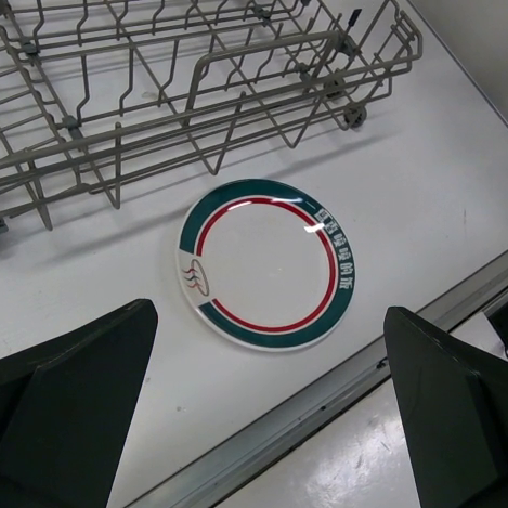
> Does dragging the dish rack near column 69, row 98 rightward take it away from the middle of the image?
No
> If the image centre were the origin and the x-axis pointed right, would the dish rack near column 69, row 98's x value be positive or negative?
Negative
